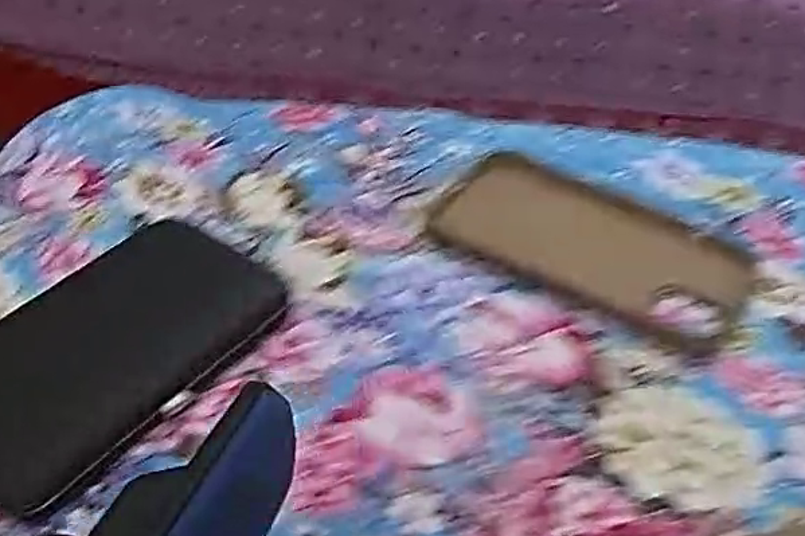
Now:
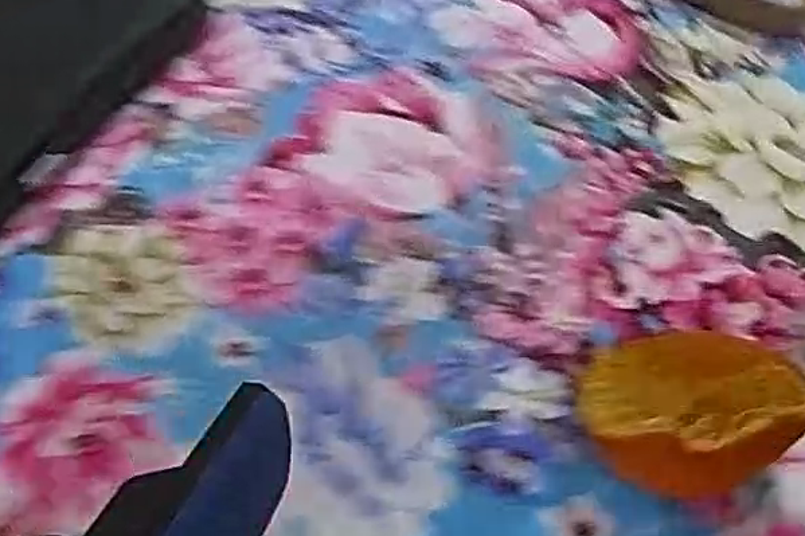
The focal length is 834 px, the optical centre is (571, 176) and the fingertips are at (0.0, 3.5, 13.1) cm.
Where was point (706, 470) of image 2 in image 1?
out of view
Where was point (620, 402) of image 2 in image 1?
out of view
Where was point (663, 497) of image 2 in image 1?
out of view
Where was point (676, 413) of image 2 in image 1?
out of view
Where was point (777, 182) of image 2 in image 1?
[670, 462]
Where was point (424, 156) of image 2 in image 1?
[435, 428]
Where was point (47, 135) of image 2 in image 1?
[179, 377]
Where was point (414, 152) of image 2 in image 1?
[429, 424]
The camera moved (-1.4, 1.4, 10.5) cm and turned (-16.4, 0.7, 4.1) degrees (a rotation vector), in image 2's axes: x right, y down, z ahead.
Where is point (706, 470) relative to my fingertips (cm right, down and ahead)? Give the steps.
Match in image 1: out of view, so can't triangulate
Estimated depth: about 13.2 cm
Right of the camera: about 2.3 cm
Down from the camera: about 4.9 cm
From the fingertips = (right, down, depth) - fingertips = (2.3, 4.9, 13.2) - (0.0, 3.5, 13.1) = (2.3, 1.4, 0.1) cm
Between the fingers? maybe
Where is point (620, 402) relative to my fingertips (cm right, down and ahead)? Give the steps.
Match in image 1: out of view, so can't triangulate
Estimated depth: about 13.7 cm
Right of the camera = (x - centre x) * depth / focal length = (620 - 571) * 13.7 / 834 = 0.8 cm
Down from the camera = (y - centre y) * depth / focal length = (402 - 176) * 13.7 / 834 = 3.7 cm
From the fingertips = (right, down, depth) - fingertips = (0.8, 3.7, 13.7) - (0.0, 3.5, 13.1) = (0.8, 0.2, 0.6) cm
Between the fingers? maybe
